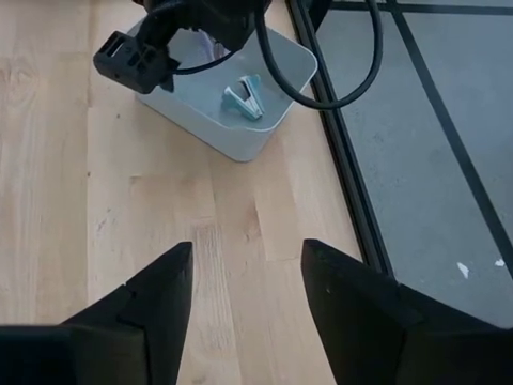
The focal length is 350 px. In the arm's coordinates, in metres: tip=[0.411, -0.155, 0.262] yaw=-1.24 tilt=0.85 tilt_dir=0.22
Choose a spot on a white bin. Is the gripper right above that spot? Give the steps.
White bin: pixel (236, 135)
Going straight down, the gripper lands at: (190, 336)
Offset right in the image ≈ 0.039 m
Offset up in the image ≈ 0.194 m
Image right, in the arm's axes = (cos(yaw), sin(yaw)) = (cos(-1.24), sin(-1.24)) = (0.325, -0.946)
Image up, in the arm's axes = (-sin(yaw), cos(yaw)) = (0.946, 0.325)
Move = offset right × image right + offset up × image up = 0.039 × (0.325, -0.946) + 0.194 × (0.946, 0.325) = (0.196, 0.026) m
Target = tip + move = (0.411, -0.155) + (0.196, 0.026) = (0.607, -0.129) m
Distance to move = √(0.196² + 0.026²) = 0.198 m
Lined up (within 0.02 m)? 0.198 ≥ 0.02, so no
